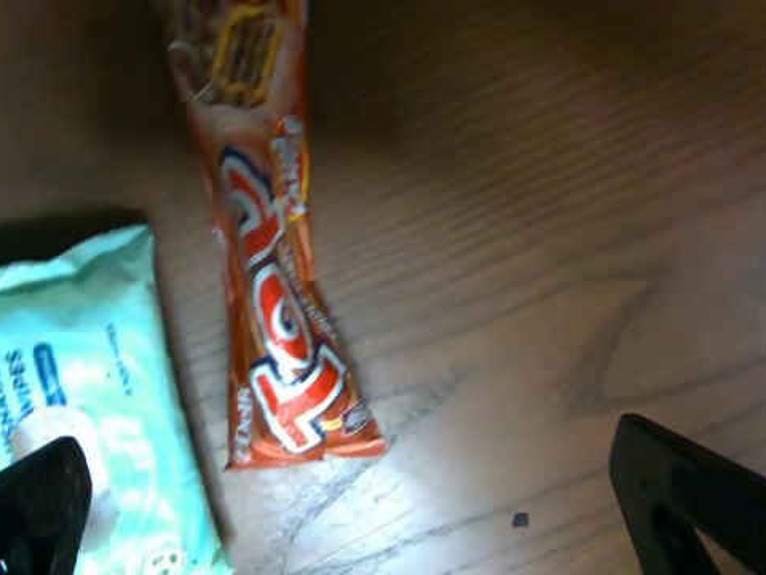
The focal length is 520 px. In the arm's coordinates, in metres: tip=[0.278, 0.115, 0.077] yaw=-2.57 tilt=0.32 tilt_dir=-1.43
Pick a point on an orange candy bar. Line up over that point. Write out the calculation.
Orange candy bar: at (284, 320)
Where the gripper would land: (309, 380)
Error right in the picture ≈ -0.007 m
Error up in the picture ≈ 0.017 m
Picture right, in the arm's axes = (cos(yaw), sin(yaw)) = (cos(-2.57), sin(-2.57)) = (-0.841, -0.541)
Picture up, in the arm's axes = (-sin(yaw), cos(yaw)) = (0.541, -0.841)
Move = error right × picture right + error up × picture up = -0.007 × (-0.841, -0.541) + 0.017 × (0.541, -0.841) = (0.015, -0.011) m
New position = tip + move = (0.278, 0.115) + (0.015, -0.011) = (0.293, 0.104) m
Length of the move = √(0.015² + (-0.011)²) = 0.019 m
Lined up before the move (within 0.02 m)? 0.019 < 0.02, so yes
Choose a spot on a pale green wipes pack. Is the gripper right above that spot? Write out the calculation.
Pale green wipes pack: at (53, 400)
Where the gripper would land: (309, 380)
Error right in the picture ≈ -0.072 m
Error up in the picture ≈ -0.004 m
Picture right, in the arm's axes = (cos(yaw), sin(yaw)) = (cos(-2.57), sin(-2.57)) = (-0.841, -0.541)
Picture up, in the arm's axes = (-sin(yaw), cos(yaw)) = (0.541, -0.841)
Move = error right × picture right + error up × picture up = -0.072 × (-0.841, -0.541) + (-0.004) × (0.541, -0.841) = (0.058, 0.042) m
New position = tip + move = (0.278, 0.115) + (0.058, 0.042) = (0.336, 0.157) m
Length of the move = √(0.058² + 0.042²) = 0.072 m
Lined up (within 0.02 m)? 0.072 ≥ 0.02, so no
